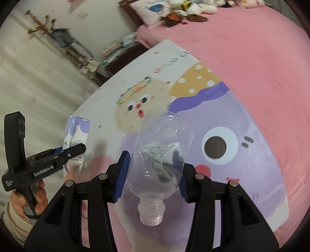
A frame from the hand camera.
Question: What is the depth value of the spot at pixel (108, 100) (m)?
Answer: 0.401

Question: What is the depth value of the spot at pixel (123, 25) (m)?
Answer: 1.010

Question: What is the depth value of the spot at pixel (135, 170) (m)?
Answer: 0.101

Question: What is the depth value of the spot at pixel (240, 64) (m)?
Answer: 0.342

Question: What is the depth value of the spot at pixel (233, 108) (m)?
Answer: 0.183

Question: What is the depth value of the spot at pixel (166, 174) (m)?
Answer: 0.096

